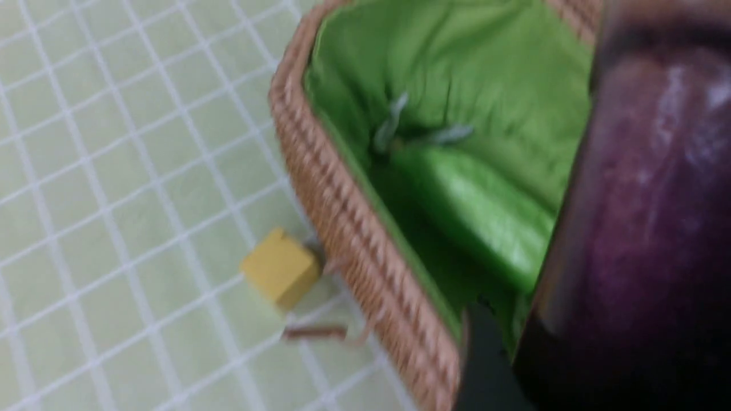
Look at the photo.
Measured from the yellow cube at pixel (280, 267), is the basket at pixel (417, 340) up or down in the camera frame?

down

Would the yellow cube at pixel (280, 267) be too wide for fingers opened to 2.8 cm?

yes

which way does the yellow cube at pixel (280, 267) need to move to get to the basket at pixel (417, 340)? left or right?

right

